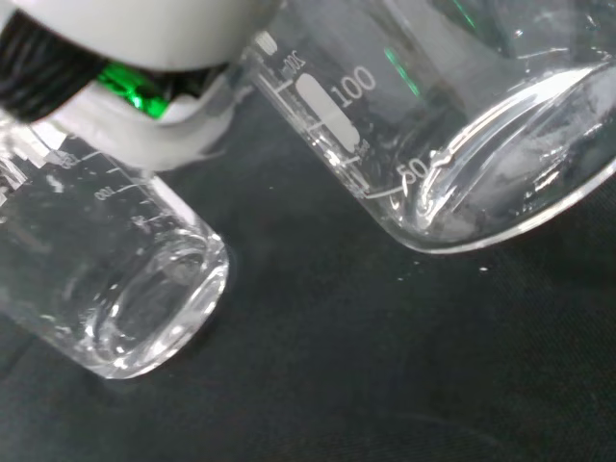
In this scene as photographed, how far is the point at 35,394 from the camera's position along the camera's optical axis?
9.17 inches

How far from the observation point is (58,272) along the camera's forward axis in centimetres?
18.1

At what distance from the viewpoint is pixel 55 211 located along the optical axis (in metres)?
0.173

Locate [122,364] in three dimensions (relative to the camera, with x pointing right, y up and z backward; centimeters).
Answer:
(-6.3, -4.5, -20.0)

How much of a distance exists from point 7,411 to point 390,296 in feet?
0.554

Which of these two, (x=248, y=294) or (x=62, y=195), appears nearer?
(x=62, y=195)

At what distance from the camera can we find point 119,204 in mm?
184

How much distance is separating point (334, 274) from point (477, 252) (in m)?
0.046

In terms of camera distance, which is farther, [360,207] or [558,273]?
[360,207]

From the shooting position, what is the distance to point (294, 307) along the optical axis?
0.598ft

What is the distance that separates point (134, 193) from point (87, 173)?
0.017m

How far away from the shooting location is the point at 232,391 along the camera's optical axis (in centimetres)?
17.2

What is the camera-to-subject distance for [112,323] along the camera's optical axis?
7.62 inches

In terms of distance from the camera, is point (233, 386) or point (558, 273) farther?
point (233, 386)

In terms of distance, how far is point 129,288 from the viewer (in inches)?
7.57

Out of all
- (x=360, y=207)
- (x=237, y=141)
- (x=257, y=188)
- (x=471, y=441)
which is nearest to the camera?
(x=471, y=441)

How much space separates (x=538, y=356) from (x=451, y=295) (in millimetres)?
29

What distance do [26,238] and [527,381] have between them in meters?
0.140

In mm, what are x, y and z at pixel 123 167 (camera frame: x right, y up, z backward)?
(-58, 20, -183)

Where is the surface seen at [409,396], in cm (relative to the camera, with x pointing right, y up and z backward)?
(2.3, -3.8, -13.8)

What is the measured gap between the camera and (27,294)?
0.590 ft

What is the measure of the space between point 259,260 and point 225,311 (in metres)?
0.022

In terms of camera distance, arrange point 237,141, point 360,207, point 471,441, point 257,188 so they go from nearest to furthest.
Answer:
point 471,441, point 360,207, point 257,188, point 237,141
